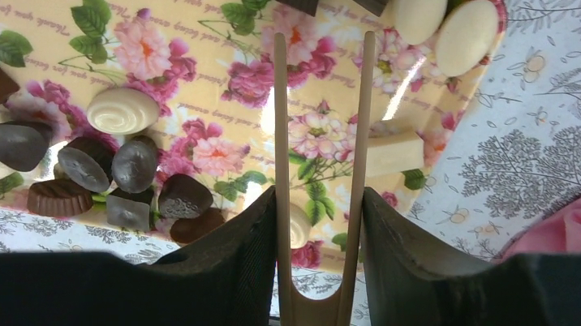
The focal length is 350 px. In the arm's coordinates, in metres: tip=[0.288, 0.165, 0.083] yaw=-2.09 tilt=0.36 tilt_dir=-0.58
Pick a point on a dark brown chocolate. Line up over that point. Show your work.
Dark brown chocolate: at (58, 198)
Going straight down, the gripper lands at: (319, 119)
Offset right in the image ≈ -0.164 m
Offset up in the image ≈ -0.042 m
Image right, in the arm's axes = (cos(yaw), sin(yaw)) = (cos(-2.09), sin(-2.09)) = (-0.496, -0.868)
Image up, in the arm's axes = (-sin(yaw), cos(yaw)) = (0.868, -0.496)
Move = offset right * image right + offset up * image up = -0.164 * (-0.496, -0.868) + (-0.042) * (0.868, -0.496) = (0.045, 0.163) m
Goal = tip + move = (0.288, 0.165) + (0.045, 0.163) = (0.333, 0.328) m
Length of the move = sqrt(0.045^2 + 0.163^2) = 0.169 m
Lined up before moving (within 0.02 m)? 0.169 >= 0.02, so no
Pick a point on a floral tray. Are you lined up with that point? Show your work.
Floral tray: at (88, 27)
Going straight down, the gripper lands at: (319, 119)
Offset right in the image ≈ -0.121 m
Offset up in the image ≈ 0.056 m
Image right, in the arm's axes = (cos(yaw), sin(yaw)) = (cos(-2.09), sin(-2.09)) = (-0.496, -0.868)
Image up, in the arm's axes = (-sin(yaw), cos(yaw)) = (0.868, -0.496)
Move = offset right * image right + offset up * image up = -0.121 * (-0.496, -0.868) + 0.056 * (0.868, -0.496) = (0.109, 0.077) m
Goal = tip + move = (0.288, 0.165) + (0.109, 0.077) = (0.397, 0.242) m
Length of the move = sqrt(0.109^2 + 0.077^2) = 0.133 m
Lined up (within 0.02 m)? 0.133 >= 0.02, so no
